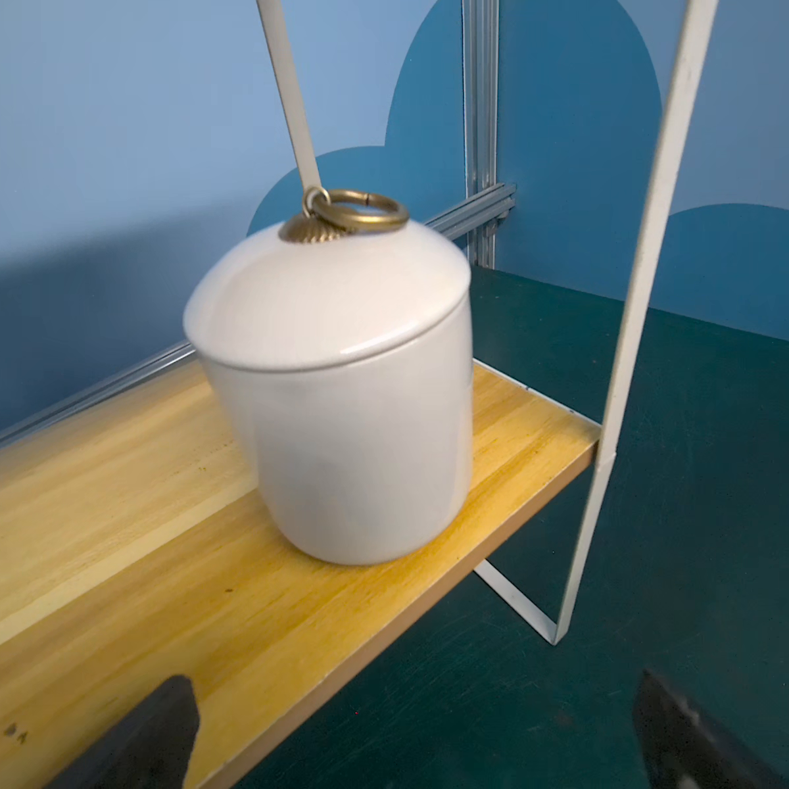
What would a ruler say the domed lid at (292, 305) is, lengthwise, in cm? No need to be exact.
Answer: 7
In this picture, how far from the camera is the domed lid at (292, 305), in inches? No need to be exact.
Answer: 4
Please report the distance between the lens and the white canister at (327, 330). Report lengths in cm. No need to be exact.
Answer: 9
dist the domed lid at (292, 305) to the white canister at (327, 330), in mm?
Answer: 10
